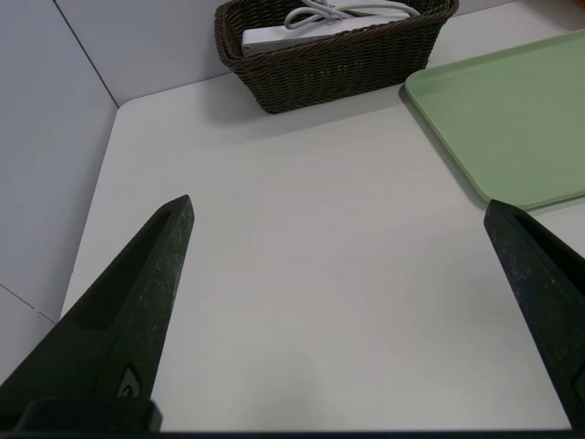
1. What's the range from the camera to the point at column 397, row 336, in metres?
0.300
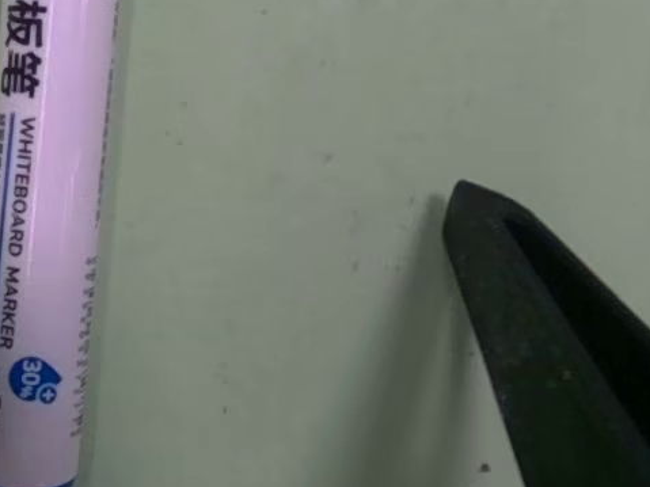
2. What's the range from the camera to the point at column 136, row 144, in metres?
0.122
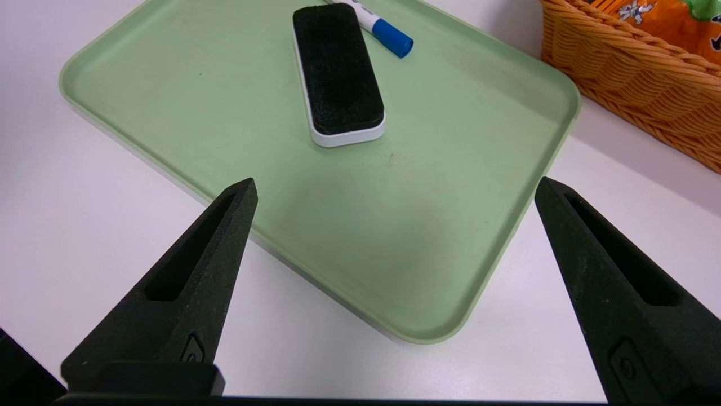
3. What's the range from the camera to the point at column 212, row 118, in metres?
0.304
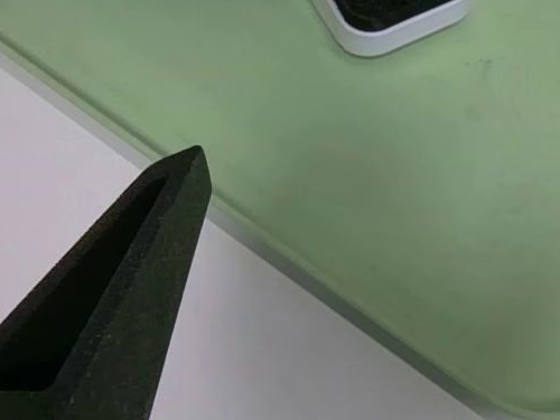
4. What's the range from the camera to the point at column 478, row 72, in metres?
0.287
